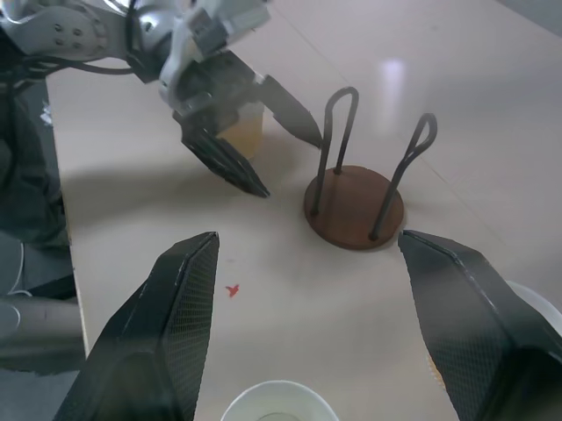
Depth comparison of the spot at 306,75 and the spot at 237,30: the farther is the spot at 306,75.
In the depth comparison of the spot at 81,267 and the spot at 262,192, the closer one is the spot at 262,192.
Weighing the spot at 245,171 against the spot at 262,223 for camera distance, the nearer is the spot at 245,171.
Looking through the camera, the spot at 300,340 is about 29.4 centimeters away.
